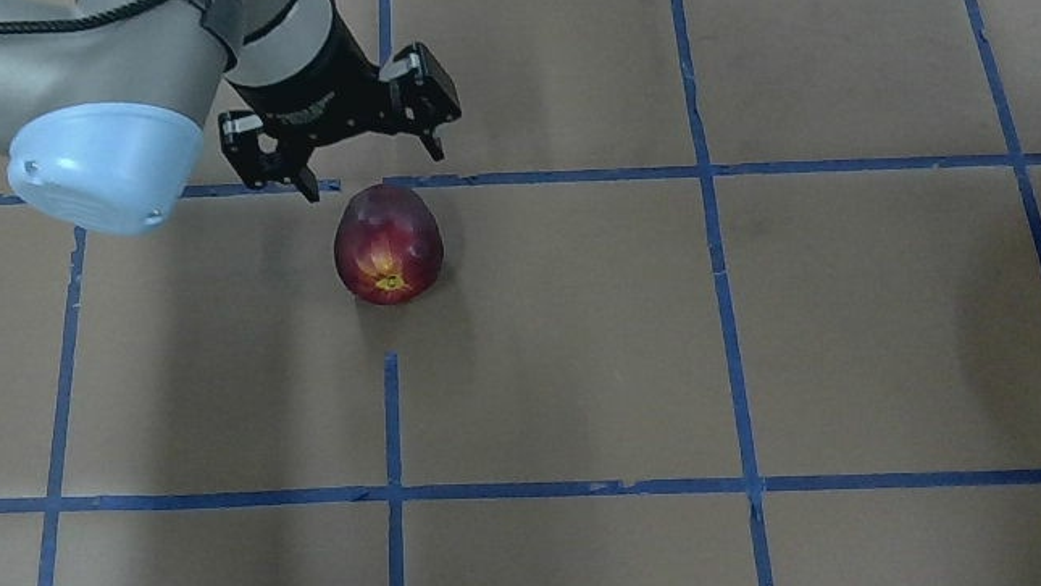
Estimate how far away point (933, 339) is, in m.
0.809
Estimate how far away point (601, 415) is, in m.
0.799
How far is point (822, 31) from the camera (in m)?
0.913
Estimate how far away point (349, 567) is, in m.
0.766
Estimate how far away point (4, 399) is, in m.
0.831
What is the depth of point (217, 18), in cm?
51.5
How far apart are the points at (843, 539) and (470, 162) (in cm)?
37.5
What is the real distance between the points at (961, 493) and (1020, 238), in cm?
20.1
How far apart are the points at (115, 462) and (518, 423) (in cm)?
28.8
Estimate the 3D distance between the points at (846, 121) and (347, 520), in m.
0.491
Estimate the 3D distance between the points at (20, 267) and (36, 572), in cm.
22.9
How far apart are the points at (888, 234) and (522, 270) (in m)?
0.273
